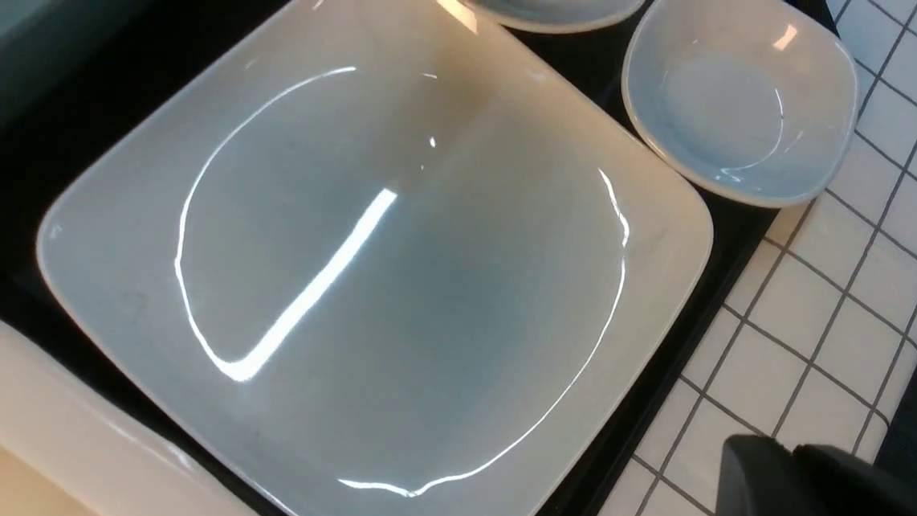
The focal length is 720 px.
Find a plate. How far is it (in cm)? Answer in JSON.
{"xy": [385, 265], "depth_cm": 33.6}
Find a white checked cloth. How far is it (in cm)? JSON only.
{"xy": [803, 354], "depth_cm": 37.4}
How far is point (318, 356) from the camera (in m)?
0.318
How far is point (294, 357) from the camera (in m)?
0.315
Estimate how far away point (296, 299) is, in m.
0.322
